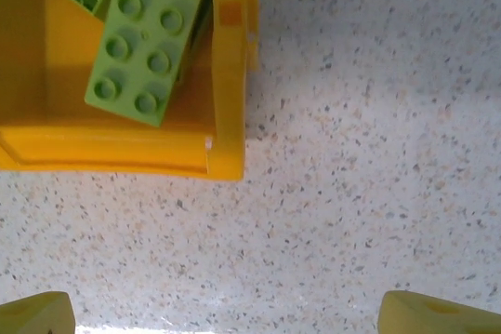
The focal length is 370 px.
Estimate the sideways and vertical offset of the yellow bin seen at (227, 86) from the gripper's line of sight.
0.1 cm to the right, 4.6 cm up
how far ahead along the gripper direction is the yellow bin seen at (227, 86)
4.7 cm
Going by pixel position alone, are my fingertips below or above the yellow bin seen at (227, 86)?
below
